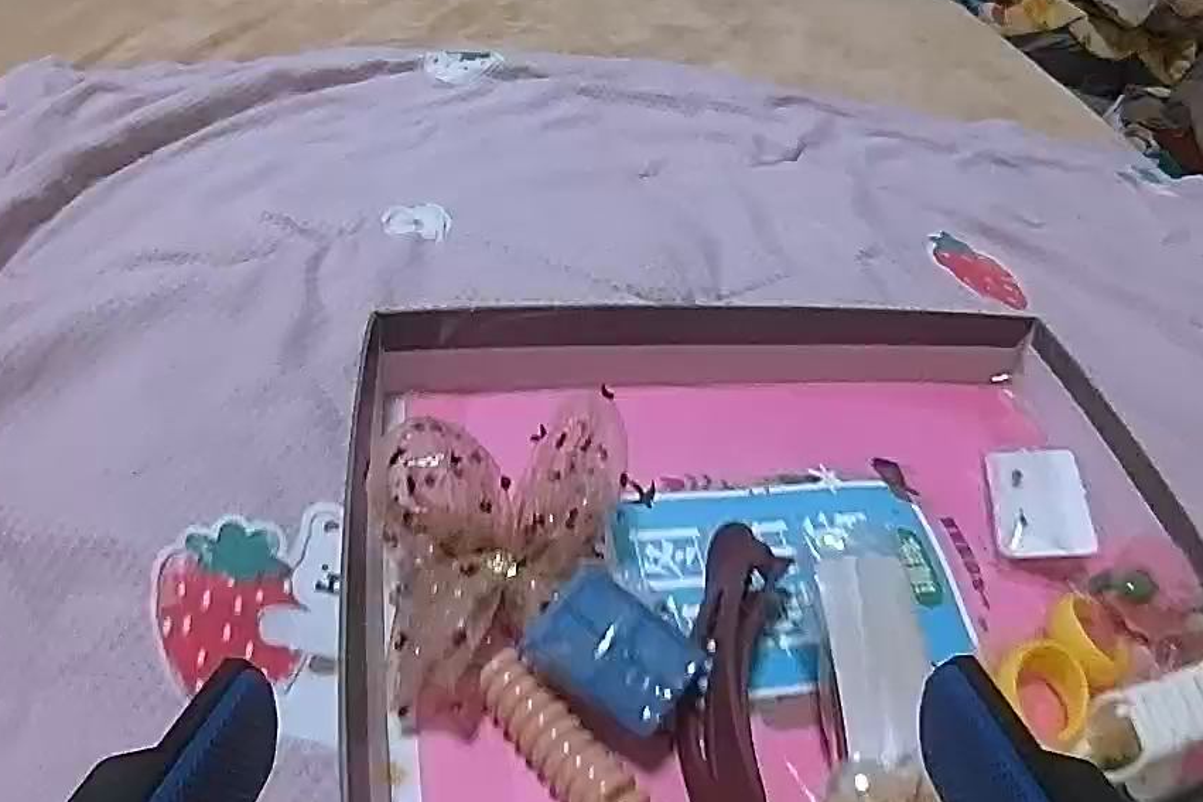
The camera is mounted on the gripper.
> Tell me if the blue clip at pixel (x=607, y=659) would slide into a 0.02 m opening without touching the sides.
No.
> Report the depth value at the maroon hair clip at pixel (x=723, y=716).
22.1 cm.
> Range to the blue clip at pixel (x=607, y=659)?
22.6 cm.
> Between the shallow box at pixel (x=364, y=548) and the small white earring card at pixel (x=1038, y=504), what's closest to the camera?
The shallow box.
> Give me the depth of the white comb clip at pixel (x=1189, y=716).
21.6 cm.
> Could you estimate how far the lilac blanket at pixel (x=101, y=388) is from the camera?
30.0 cm.
